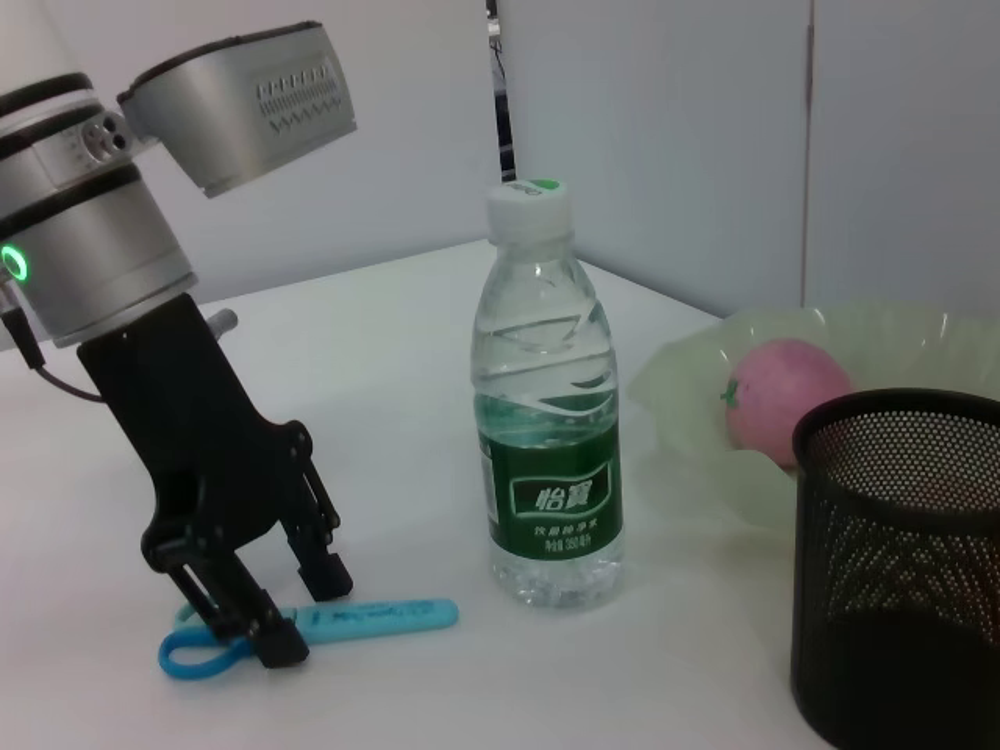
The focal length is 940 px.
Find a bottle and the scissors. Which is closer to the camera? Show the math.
Bottle: at (542, 352), depth ≈ 35.8 cm
Scissors: at (324, 624), depth ≈ 40.0 cm
Depths: 35.8 < 40.0
Answer: bottle
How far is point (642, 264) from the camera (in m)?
0.779
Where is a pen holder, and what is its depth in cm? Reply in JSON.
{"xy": [897, 535], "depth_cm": 27.8}
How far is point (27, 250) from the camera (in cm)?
31.1
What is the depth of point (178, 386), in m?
0.339
